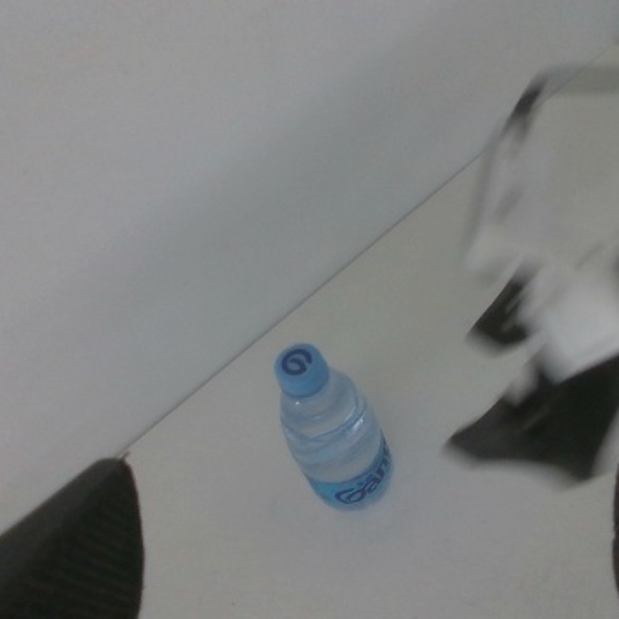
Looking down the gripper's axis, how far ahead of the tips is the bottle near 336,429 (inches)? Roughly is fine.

approx. 14 in

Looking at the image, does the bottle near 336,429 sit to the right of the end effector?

no

